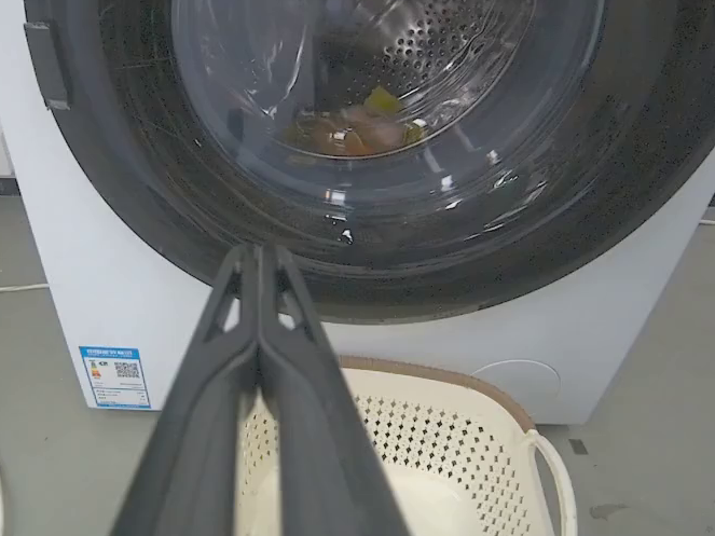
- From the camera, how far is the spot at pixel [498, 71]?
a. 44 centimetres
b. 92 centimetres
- a
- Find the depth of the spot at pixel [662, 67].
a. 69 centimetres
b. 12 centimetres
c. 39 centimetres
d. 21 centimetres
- c
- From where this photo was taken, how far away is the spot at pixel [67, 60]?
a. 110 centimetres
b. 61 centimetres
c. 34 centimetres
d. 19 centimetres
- c
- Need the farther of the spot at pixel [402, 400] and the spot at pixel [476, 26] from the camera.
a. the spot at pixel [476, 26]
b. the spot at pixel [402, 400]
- b
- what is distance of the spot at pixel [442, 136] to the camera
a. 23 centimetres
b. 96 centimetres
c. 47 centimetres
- c
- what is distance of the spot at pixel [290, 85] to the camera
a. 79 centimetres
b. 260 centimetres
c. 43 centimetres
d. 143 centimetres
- c
